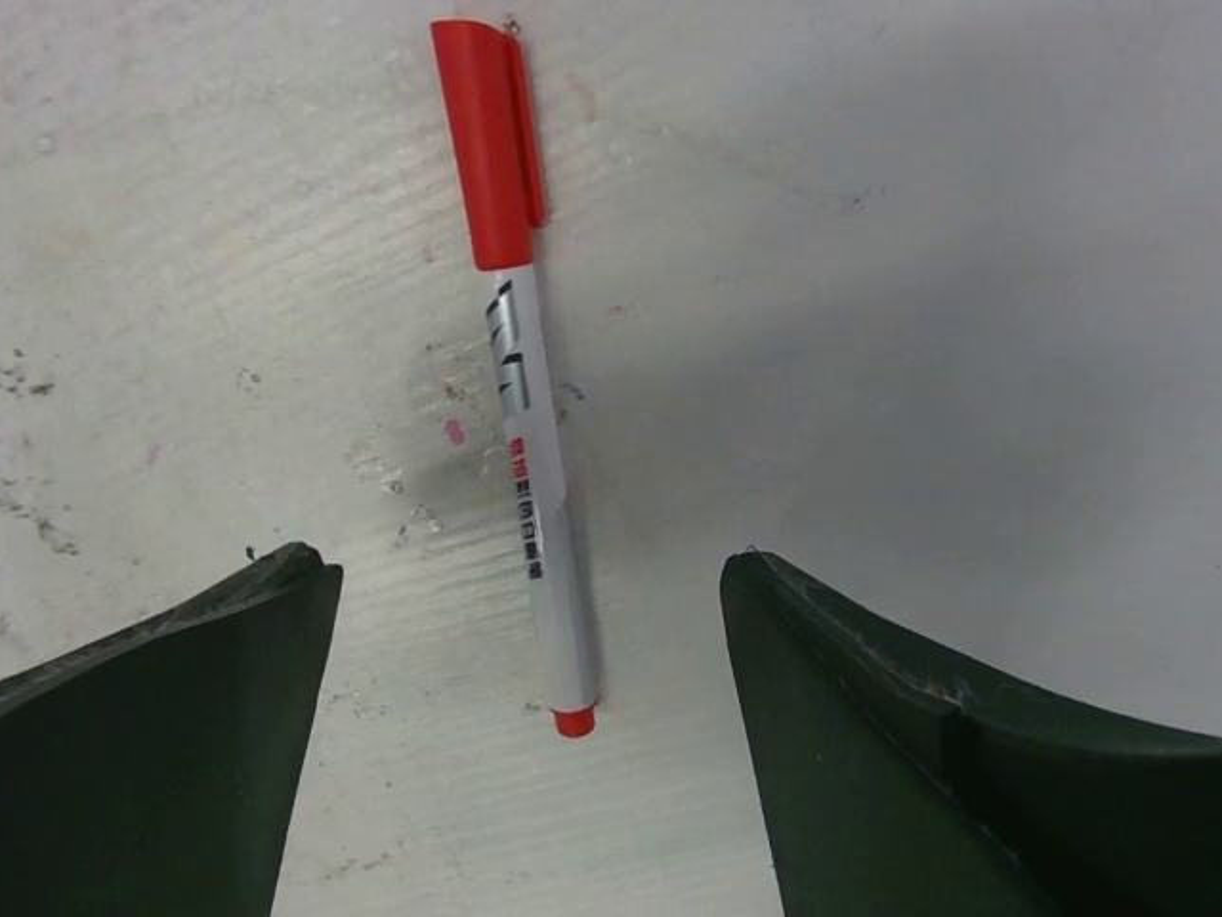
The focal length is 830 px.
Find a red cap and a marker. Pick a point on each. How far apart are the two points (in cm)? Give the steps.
Red cap: pixel (489, 119), depth ≈ 14.3 cm
Marker: pixel (478, 48), depth ≈ 13.9 cm
Offset across the image ≈ 1.1 cm
Depth offset = 14.3 - 13.9 = 0.4 cm
Total distance = √(offset across the image² + depth offset²) = √(1.1² + 0.4²) = 1.2 cm
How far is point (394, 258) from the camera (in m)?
0.162
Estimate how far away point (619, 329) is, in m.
0.160
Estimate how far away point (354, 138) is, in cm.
15.5
